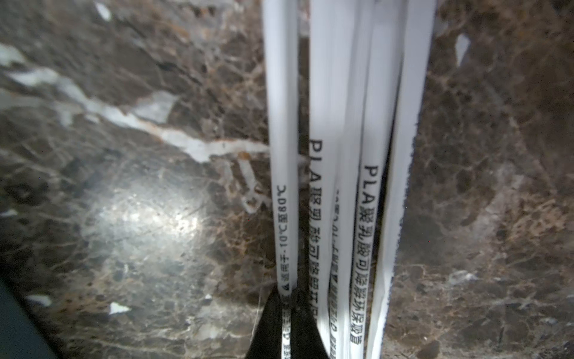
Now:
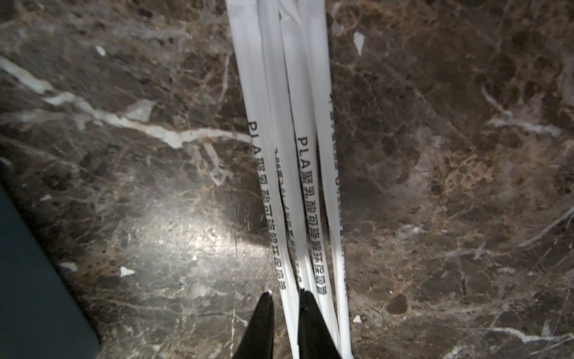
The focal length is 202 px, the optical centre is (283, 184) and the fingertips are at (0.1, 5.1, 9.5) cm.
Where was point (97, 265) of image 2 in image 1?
[79, 300]
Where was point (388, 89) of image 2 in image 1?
[480, 113]
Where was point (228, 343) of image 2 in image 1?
out of view
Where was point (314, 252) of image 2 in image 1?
[356, 299]
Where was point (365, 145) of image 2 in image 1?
[437, 179]
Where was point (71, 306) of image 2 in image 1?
[41, 345]
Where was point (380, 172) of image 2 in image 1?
[446, 211]
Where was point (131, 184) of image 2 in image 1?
[134, 204]
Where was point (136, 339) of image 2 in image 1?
out of view
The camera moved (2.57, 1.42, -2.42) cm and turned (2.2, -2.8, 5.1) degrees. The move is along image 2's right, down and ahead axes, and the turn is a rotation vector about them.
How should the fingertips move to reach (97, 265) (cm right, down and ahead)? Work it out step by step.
Same point in image 1: (79, 300)
Lens distortion: small
Corrected for the turn = (79, 300) rotated by (-2.2, 2.8, -5.1) degrees = (104, 322)
Shift in y = 322 - 265 = 57 px
Pixels from centre = 322 - 184 = 138 px
Depth = (focal length * move down - pixels from centre * move ahead) / shift = (202 * 1.42 - 138 * (-2.42)) / 57 = (286.84 - (-333.96)) / 57 = 620.8 / 57 = 10.9 cm
Right of the camera ~ -10.1 cm
Down from the camera ~ 4.1 cm
Offset = (right, down, depth) - fingertips = (-10.1, 4.1, 10.9) - (0.1, 5.1, 9.5) = (-10.2, -1.0, 1.4) cm
Between the fingers? no
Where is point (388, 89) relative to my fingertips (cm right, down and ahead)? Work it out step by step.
Same point in image 1: (480, 113)
Lens distortion: small
Corrected for the turn = (480, 113) rotated by (-2.2, 2.8, -5.1) degrees = (490, 100)
Shift in x = 490 - 388 = 102 px
Pixels from centre = 490 - 283 = 207 px
Depth = (focal length * move right - pixels from centre * move ahead) / shift = (202 * 2.57 - 207 * (-2.42)) / 102 = (519.14 - (-500.94)) / 102 = 1020.08 / 102 = 10.0 cm
Right of the camera ~ 5.2 cm
Down from the camera ~ -4.4 cm
Offset = (right, down, depth) - fingertips = (5.2, -4.4, 10.0) - (0.1, 5.1, 9.5) = (5.1, -9.5, 0.5) cm
Between the fingers? no
